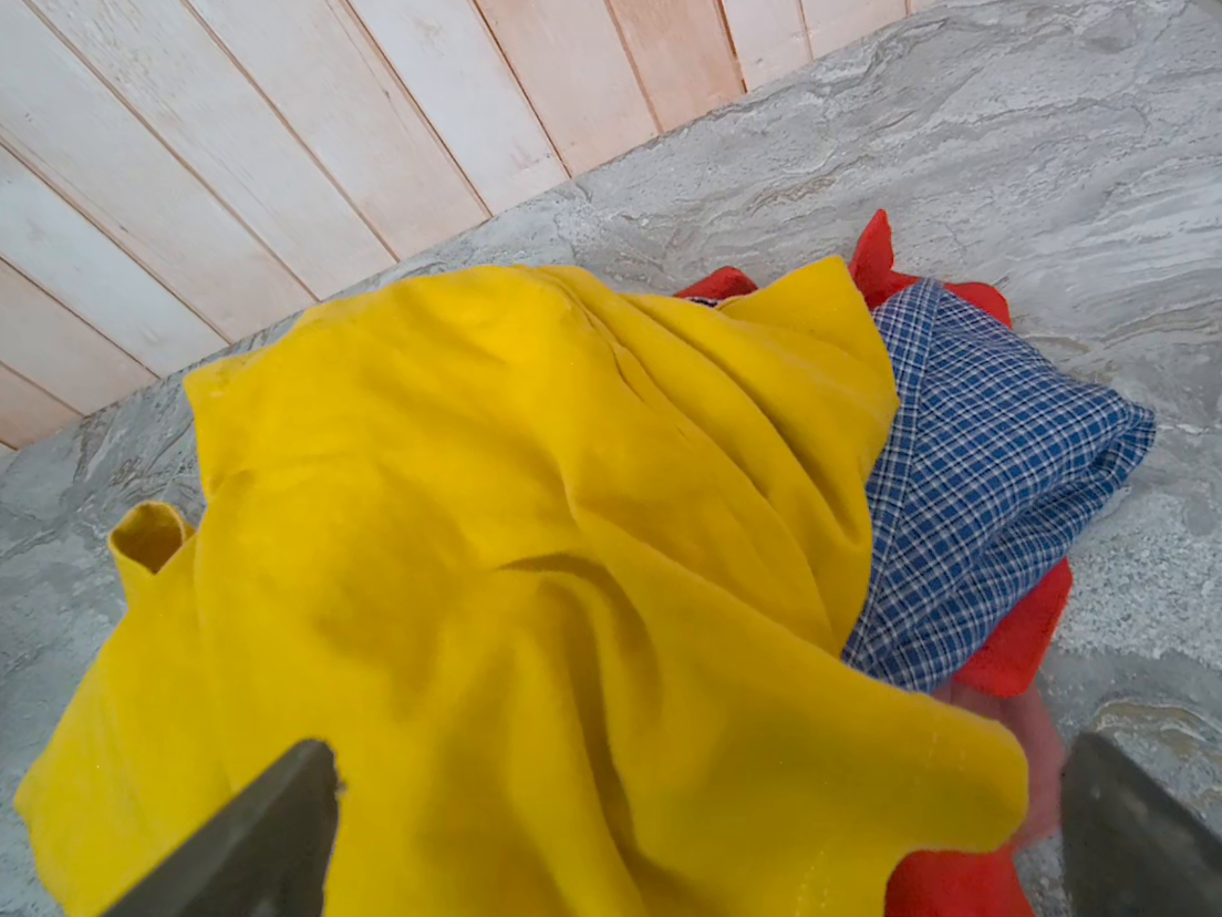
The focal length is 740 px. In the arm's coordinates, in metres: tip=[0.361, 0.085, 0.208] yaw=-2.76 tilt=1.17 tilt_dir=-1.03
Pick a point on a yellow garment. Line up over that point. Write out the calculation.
Yellow garment: at (520, 568)
Spot straight below the gripper: (835, 863)
Error right in the image ~ -0.061 m
Error up in the image ~ 0.057 m
Image right, in the arm's axes = (cos(yaw), sin(yaw)) = (cos(-2.76), sin(-2.76)) = (-0.928, -0.372)
Image up, in the arm's axes = (-sin(yaw), cos(yaw)) = (0.372, -0.928)
Move = error right * image right + error up * image up = -0.061 * (-0.928, -0.372) + 0.057 * (0.372, -0.928) = (0.078, -0.030) m
Target = tip + move = (0.361, 0.085) + (0.078, -0.030) = (0.439, 0.055) m
Distance to move = sqrt(0.078**2 + (-0.030)**2) = 0.084 m
Lined up before moving (within 0.02 m)? 0.084 >= 0.02, so no
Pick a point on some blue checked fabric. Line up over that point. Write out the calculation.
Blue checked fabric: at (1015, 447)
Spot straight below the gripper: (835, 863)
Error right in the image ~ 0.066 m
Error up in the image ~ 0.108 m
Image right, in the arm's axes = (cos(yaw), sin(yaw)) = (cos(-2.76), sin(-2.76)) = (-0.928, -0.372)
Image up, in the arm's axes = (-sin(yaw), cos(yaw)) = (0.372, -0.928)
Move = error right * image right + error up * image up = 0.066 * (-0.928, -0.372) + 0.108 * (0.372, -0.928) = (-0.021, -0.125) m
Target = tip + move = (0.361, 0.085) + (-0.021, -0.125) = (0.340, -0.040) m
Distance to move = sqrt((-0.021)**2 + (-0.125)**2) = 0.127 m
Lined up before moving (within 0.02 m)? 0.127 >= 0.02, so no
